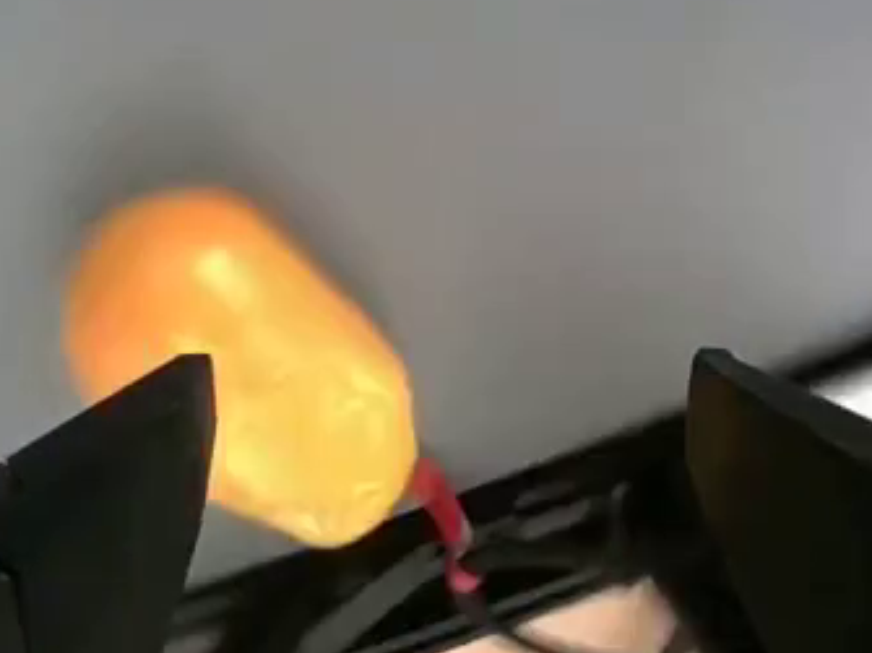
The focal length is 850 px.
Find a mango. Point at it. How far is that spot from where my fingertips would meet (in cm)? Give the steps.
Where the fingertips would meet: at (471, 396), depth ≈ 10.9 cm
Mango: at (243, 396), depth ≈ 18.8 cm
Forward = object depth - fingertip depth = 18.8 - 10.9 = 7.9 cm
Right of the fingertips ≈ -4.3 cm
Down from the fingertips ≈ 1.4 cm
Straight-line distance = √(forward² + right² + down²) = √(7.9² + (-4.3)² + 1.4²) = 9.1 cm
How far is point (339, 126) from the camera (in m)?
0.208
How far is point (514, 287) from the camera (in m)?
0.244
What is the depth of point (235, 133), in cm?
20.2
